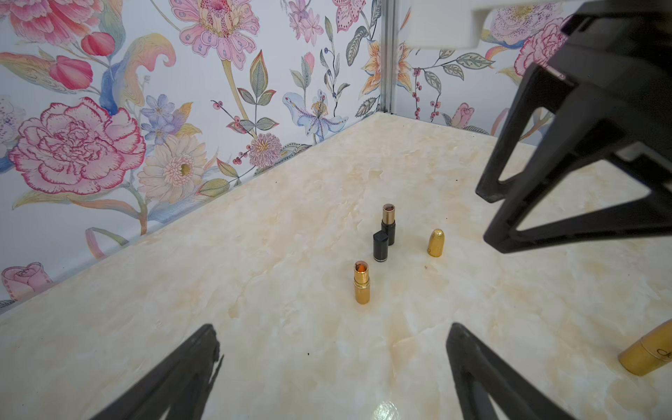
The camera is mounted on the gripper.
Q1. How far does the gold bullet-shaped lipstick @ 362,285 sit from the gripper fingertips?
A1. 18.7 centimetres

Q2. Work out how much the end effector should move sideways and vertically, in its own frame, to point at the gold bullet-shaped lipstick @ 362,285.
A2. right 3.5 centimetres; down 11.5 centimetres

